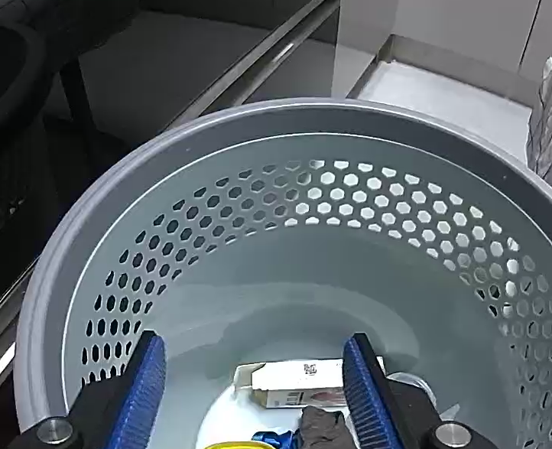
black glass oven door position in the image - no black glass oven door visible
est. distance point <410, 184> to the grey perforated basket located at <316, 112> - 73 mm
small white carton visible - yes
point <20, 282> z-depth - 257 mm
